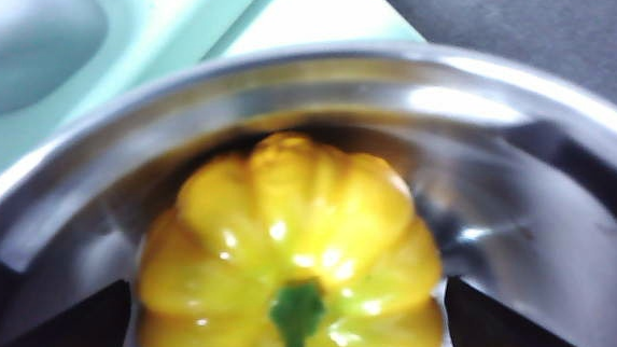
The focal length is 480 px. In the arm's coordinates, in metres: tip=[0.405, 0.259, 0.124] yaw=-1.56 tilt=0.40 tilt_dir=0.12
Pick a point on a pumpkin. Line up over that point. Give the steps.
Pumpkin: at (295, 343)
Going straight down, the gripper lands at: (291, 295)
Gap right in the picture ≈ 0.002 m
Gap up in the picture ≈ -0.005 m
Picture right, in the arm's axes = (cos(yaw), sin(yaw)) = (cos(-1.56), sin(-1.56)) = (0.011, -1.000)
Picture up, in the arm's axes = (-sin(yaw), cos(yaw)) = (1.000, 0.011)
Move = gap right × picture right + gap up × picture up = 0.002 × (0.011, -1.000) + (-0.005) × (1.000, 0.011) = (-0.005, -0.002) m
New position = tip + move = (0.405, 0.259) + (-0.005, -0.002) = (0.400, 0.257) m
Distance to move = √((-0.005)² + (-0.002)²) = 0.005 m
Already lined up (within 0.02 m)? 0.005 < 0.02, so yes
